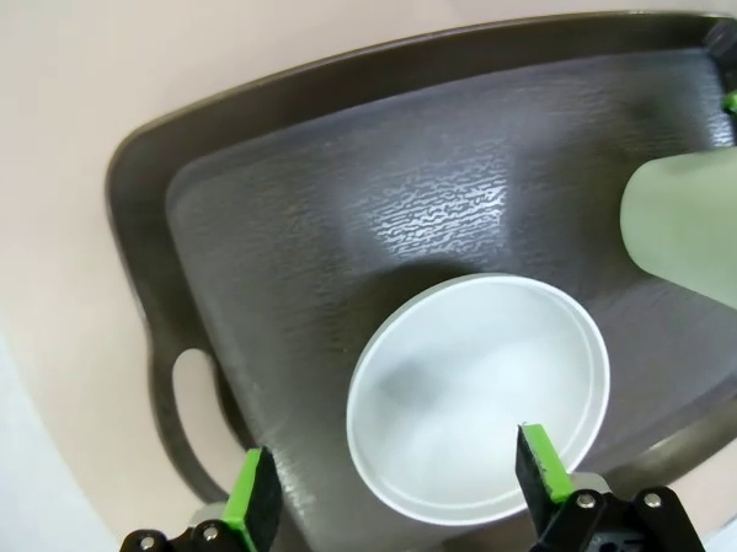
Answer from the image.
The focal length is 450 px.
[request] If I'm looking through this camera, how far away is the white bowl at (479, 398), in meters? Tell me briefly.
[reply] The white bowl at (479, 398) has a depth from the camera of 0.210 meters.
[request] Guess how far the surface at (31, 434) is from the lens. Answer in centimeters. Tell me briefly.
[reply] The camera sees the surface at (31, 434) at a depth of 18.8 centimeters.
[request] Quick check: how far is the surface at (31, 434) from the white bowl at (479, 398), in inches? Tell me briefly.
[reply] The distance from the surface at (31, 434) to the white bowl at (479, 398) is 9.7 inches.
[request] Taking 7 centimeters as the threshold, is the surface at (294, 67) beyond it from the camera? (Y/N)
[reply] Y
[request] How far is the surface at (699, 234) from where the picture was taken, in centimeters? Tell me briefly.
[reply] Seen from the camera, the surface at (699, 234) lies at a depth of 15.1 centimeters.
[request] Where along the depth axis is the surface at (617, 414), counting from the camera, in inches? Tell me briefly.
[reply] Relative to the camera, the surface at (617, 414) sits at a depth of 9.8 inches.
